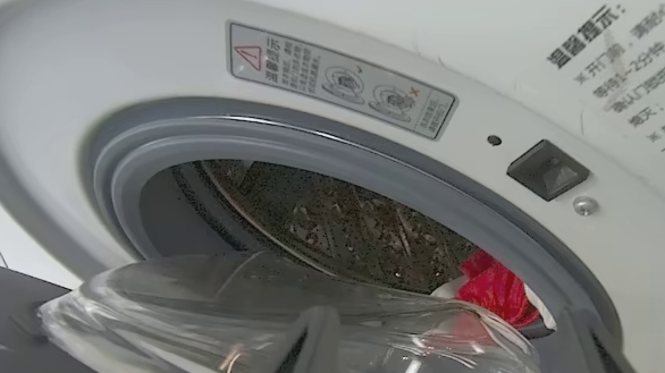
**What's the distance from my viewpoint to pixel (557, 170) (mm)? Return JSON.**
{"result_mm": 187}

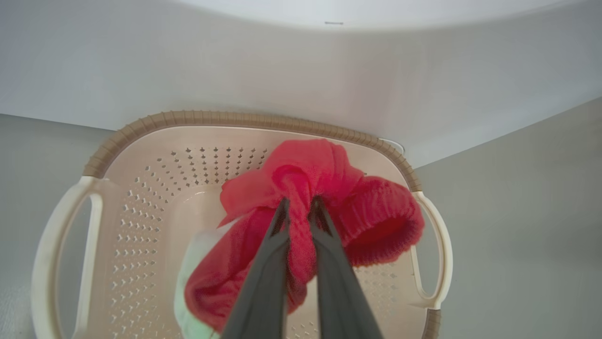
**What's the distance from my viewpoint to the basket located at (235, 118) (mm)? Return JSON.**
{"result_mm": 189}

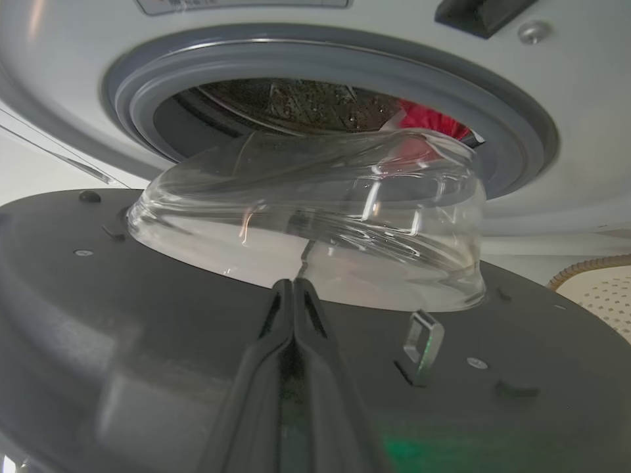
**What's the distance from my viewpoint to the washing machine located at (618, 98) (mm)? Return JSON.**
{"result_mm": 127}

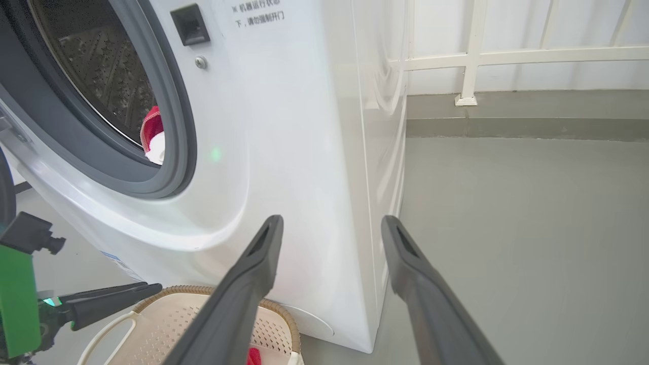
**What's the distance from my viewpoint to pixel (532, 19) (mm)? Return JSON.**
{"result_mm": 713}

